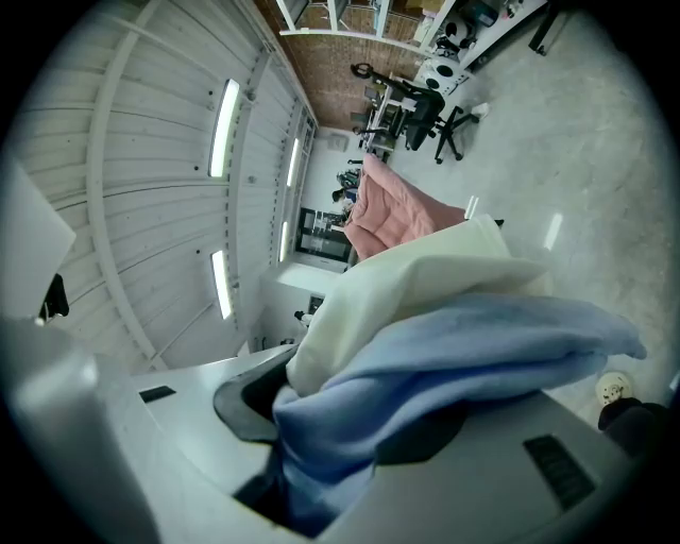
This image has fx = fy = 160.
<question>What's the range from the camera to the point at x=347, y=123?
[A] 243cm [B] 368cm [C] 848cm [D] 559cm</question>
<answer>[B] 368cm</answer>
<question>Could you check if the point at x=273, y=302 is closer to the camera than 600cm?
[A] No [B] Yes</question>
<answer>[B] Yes</answer>
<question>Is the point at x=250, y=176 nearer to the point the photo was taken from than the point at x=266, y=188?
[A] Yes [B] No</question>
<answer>[A] Yes</answer>
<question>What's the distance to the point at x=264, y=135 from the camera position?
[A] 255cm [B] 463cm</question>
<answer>[A] 255cm</answer>
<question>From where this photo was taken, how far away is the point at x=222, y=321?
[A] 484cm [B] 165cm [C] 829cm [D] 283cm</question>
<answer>[D] 283cm</answer>
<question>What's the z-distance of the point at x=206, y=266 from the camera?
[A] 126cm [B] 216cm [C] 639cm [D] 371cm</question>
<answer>[B] 216cm</answer>
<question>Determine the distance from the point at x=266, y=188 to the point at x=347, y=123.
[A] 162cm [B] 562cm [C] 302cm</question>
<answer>[C] 302cm</answer>
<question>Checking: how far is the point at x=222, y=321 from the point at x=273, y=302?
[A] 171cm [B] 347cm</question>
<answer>[A] 171cm</answer>
